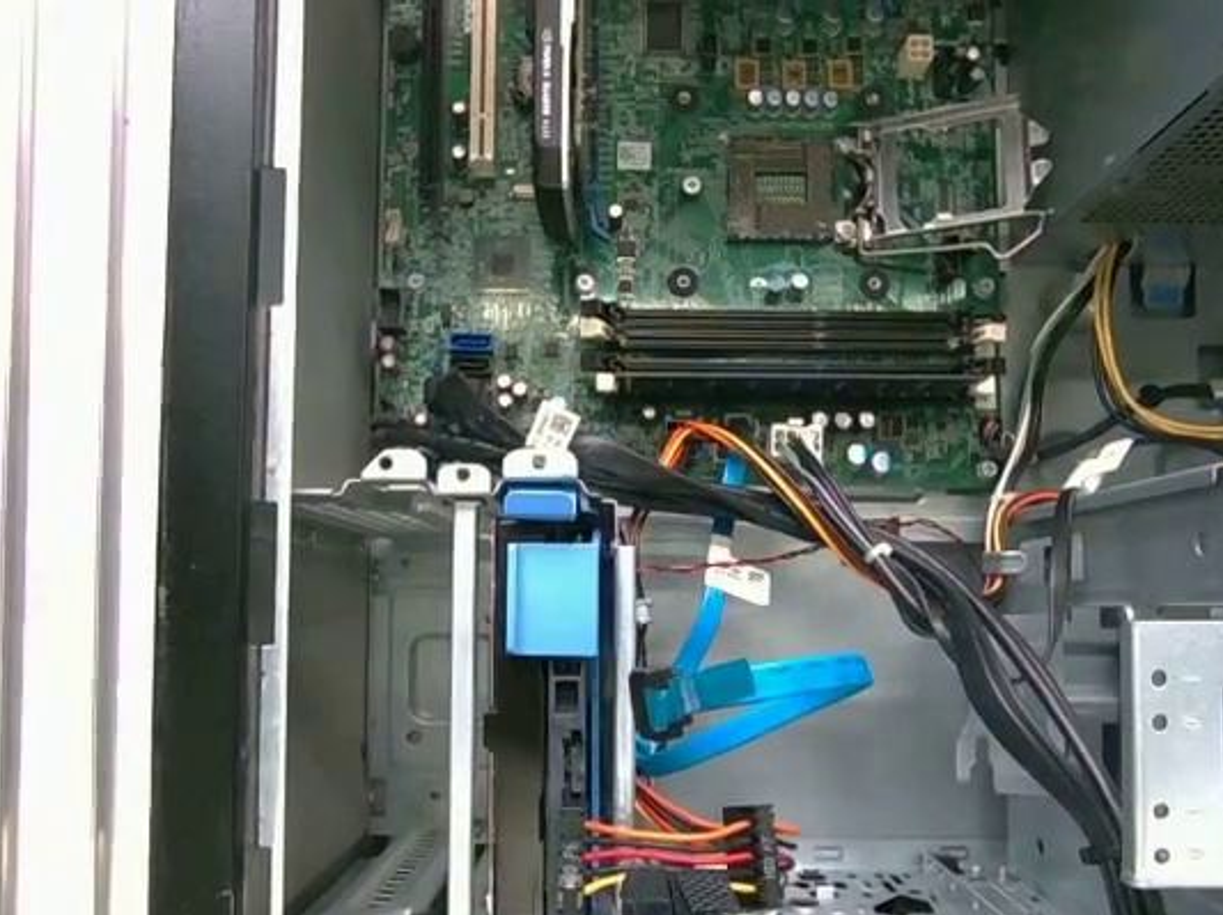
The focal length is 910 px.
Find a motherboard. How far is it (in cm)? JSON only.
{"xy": [779, 207], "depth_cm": 35.7}
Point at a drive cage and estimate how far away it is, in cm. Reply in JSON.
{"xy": [377, 757], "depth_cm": 36.2}
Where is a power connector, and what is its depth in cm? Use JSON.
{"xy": [749, 842], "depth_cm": 22.0}
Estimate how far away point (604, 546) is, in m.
0.221
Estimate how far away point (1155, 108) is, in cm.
26.7
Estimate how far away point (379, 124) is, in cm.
36.0
